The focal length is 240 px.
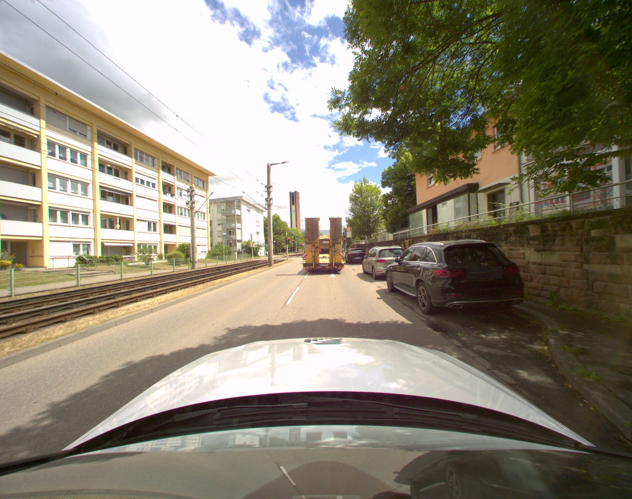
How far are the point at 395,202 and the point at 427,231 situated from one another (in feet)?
52.0

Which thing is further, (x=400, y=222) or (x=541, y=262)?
(x=400, y=222)

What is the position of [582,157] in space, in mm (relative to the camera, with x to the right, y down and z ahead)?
(2318, -788, 2091)

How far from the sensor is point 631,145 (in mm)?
1986

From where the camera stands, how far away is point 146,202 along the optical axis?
27.6m

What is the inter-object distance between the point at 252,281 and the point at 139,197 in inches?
946

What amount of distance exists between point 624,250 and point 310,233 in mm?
11987

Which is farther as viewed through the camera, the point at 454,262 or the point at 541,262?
the point at 541,262

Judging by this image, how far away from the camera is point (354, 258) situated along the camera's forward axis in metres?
22.9

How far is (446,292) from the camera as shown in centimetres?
474

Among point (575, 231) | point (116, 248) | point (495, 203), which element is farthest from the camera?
point (116, 248)

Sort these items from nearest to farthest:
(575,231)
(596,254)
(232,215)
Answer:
(596,254) < (575,231) < (232,215)

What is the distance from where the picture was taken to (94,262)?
1885 centimetres

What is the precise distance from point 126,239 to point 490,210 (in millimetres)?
31535

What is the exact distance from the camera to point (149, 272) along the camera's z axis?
1990cm

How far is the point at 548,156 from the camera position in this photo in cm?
212

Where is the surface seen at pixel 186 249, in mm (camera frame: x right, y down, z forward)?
(-15361, 139, 27056)

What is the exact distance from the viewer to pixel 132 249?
25368 mm

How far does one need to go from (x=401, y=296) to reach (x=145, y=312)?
22.7ft

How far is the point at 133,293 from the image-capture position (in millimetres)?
9997

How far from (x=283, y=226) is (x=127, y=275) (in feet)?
191

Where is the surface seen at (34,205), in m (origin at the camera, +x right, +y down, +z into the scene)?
(-21.42, -3.13, 17.71)

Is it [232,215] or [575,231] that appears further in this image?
[232,215]
